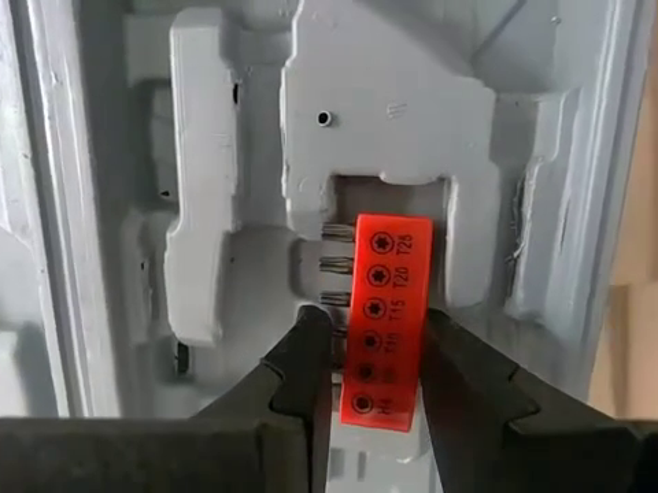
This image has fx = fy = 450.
Need to know if the spot at pixel 132,318 is further from the camera than the spot at pixel 429,81.
A) No B) Yes
B)
What depth would a depth sensor at the camera report for the red bit holder at 384,308?
A) 9.3 cm B) 4.5 cm C) 19.1 cm D) 2.2 cm
A)
In this picture, how far from the camera is the raised moulded block at 385,125?
A) 14.8 cm B) 8.7 cm
B)
How far into the scene is the spot at pixel 348,251, counting from the camera?
A) 4.6 cm B) 10.1 cm
B)
The spot at pixel 355,438 is less than 20 cm from camera, true?
A) No B) Yes
B)
Estimate the distance between the camera and the spot at pixel 224,390.
A) 3.4 cm B) 6.2 cm C) 11.3 cm
C)
